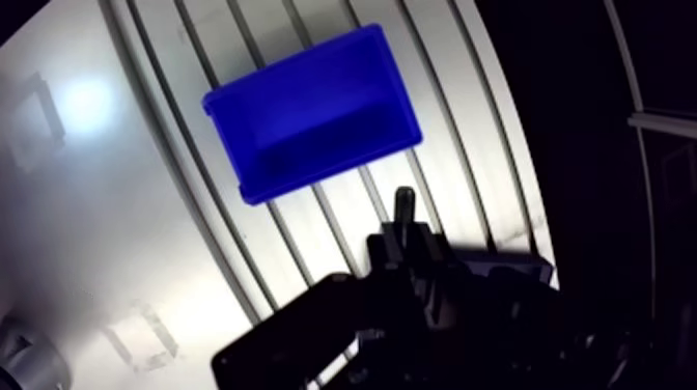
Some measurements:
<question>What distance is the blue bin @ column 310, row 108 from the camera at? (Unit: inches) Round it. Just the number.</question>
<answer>15</answer>
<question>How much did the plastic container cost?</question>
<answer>Can't tell from the photo</answer>
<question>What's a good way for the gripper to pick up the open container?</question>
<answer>Grip it by the rim</answer>
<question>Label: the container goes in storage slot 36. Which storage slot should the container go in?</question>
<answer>Slot 36</answer>
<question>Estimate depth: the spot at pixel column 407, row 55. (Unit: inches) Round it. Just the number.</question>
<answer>14</answer>
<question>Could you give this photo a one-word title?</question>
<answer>Workspace</answer>
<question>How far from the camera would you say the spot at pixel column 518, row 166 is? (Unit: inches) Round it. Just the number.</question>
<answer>15</answer>
